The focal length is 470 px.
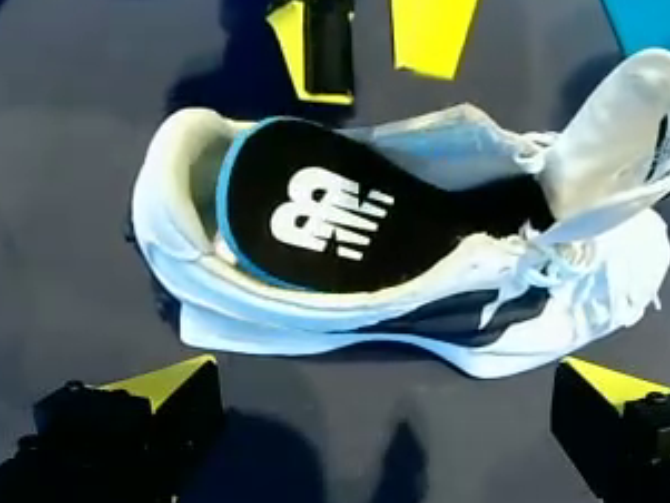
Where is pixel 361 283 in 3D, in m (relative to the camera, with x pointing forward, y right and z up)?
(0.170, 0.010, -0.012)

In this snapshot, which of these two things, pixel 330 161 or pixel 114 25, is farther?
pixel 114 25

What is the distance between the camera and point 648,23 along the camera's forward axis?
1.047 ft

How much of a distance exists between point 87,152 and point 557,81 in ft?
1.15

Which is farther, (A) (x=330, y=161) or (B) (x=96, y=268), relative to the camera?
(B) (x=96, y=268)

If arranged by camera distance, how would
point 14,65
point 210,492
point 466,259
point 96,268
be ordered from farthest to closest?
1. point 14,65
2. point 96,268
3. point 210,492
4. point 466,259

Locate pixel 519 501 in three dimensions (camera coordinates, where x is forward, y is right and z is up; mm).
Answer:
(222, 98, -144)

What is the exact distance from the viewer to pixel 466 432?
0.766 feet

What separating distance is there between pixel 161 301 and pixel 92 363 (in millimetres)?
52

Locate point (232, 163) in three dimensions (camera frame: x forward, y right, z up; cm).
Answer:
(14.4, -3.3, 2.7)

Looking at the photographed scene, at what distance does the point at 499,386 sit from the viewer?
24.4 cm

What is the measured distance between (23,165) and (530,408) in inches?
13.25

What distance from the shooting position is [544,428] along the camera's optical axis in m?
0.24

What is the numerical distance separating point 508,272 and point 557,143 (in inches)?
2.34

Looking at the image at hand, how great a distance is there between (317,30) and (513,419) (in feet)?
0.72

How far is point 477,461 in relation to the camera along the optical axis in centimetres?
22.8

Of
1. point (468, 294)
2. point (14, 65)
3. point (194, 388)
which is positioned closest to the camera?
point (194, 388)

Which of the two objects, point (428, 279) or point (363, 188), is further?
point (363, 188)

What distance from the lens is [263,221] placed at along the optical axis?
0.15 meters

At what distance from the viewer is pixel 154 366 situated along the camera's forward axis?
0.22 meters

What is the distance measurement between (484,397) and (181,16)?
1.052 ft

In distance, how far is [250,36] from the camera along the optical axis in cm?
29.8

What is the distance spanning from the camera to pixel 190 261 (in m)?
0.15
